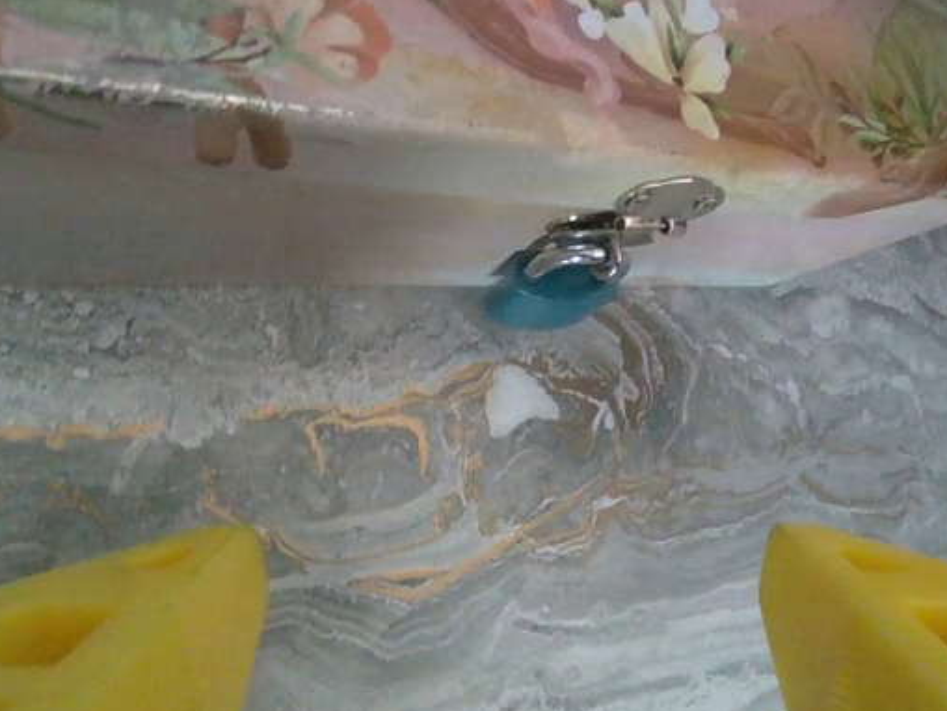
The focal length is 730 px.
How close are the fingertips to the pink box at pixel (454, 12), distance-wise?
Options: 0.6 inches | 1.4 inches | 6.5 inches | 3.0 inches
3.0 inches
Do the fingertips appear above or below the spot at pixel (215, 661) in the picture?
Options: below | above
above
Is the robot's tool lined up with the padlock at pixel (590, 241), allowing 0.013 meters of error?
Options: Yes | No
No
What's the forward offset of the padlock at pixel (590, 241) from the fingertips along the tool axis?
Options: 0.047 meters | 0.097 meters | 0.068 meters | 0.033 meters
0.068 meters
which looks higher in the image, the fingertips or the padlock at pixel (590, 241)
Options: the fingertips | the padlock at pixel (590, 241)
the padlock at pixel (590, 241)
